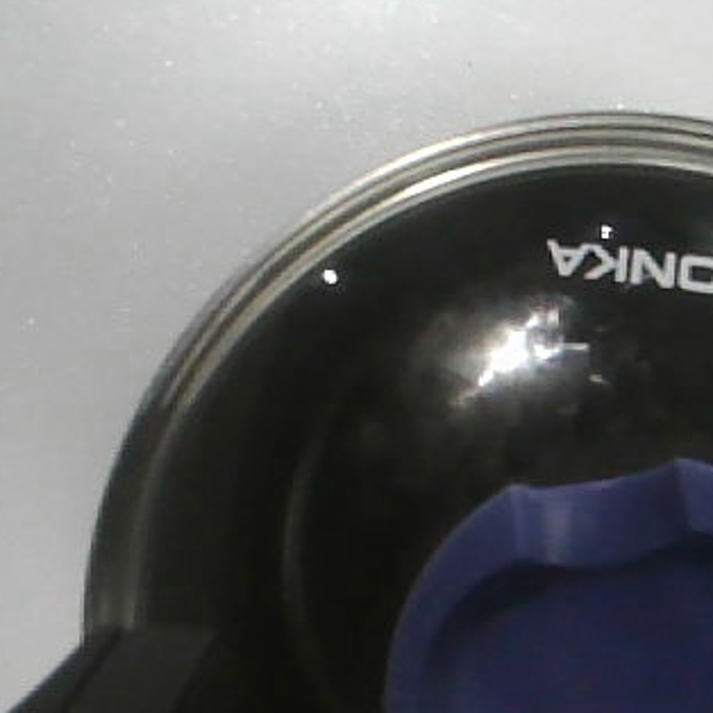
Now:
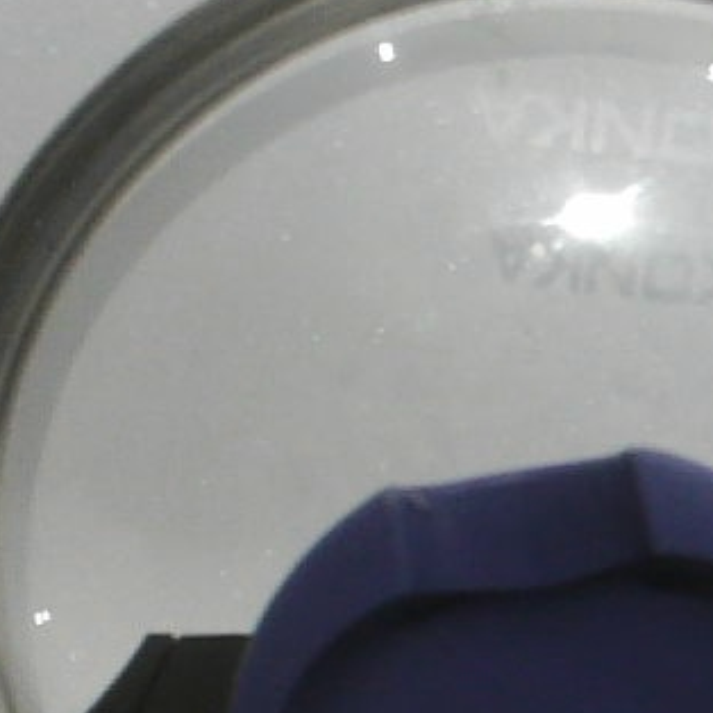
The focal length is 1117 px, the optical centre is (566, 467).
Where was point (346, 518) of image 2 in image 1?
moved
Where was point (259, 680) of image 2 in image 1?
on the gripper
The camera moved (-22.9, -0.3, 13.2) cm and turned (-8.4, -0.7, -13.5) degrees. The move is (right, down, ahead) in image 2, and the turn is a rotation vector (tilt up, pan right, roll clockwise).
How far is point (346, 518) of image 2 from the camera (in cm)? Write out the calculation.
Match in image 1: it moved, so can't triangulate
Depth by eye ≈ 8.5 cm
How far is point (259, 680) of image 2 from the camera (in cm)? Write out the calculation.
Match in image 1: it moves with the camera, so can't triangulate
Depth by eye ≈ 8.4 cm
